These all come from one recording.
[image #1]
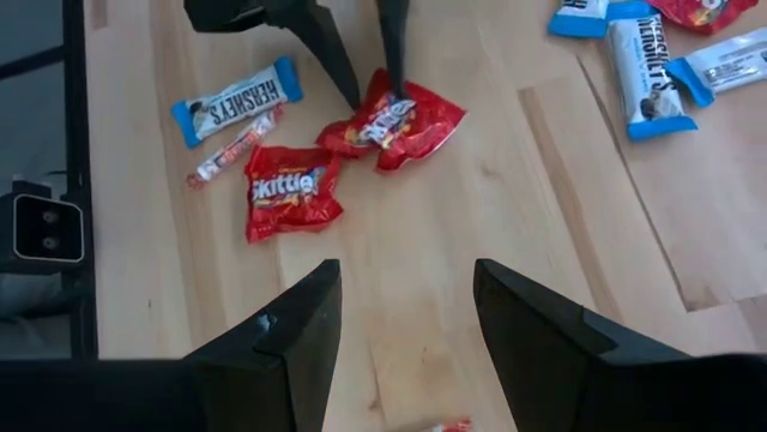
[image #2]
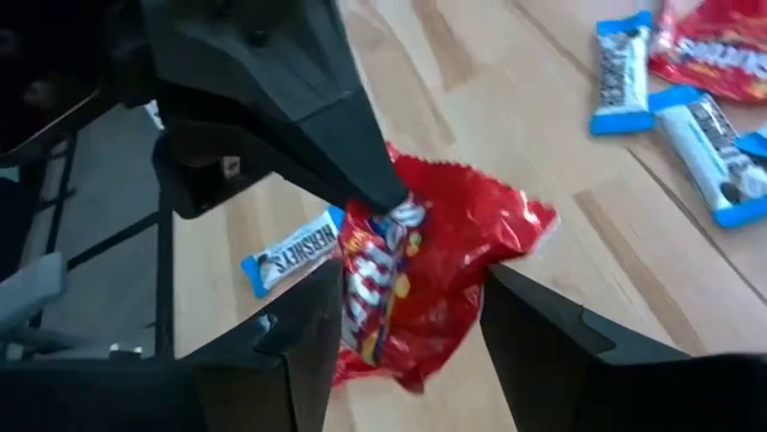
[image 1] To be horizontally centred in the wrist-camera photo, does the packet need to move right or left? right
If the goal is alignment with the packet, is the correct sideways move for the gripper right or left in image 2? right
